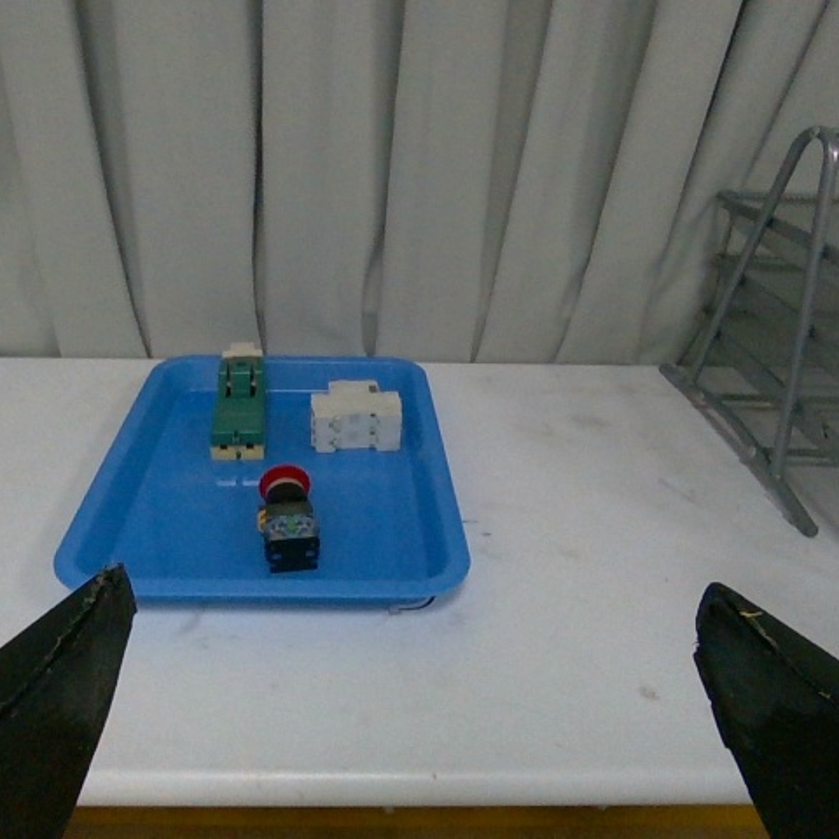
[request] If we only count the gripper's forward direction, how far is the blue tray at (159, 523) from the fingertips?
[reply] about 0.336 m
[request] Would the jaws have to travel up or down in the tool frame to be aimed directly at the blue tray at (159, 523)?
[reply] down
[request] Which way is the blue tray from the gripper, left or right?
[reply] left
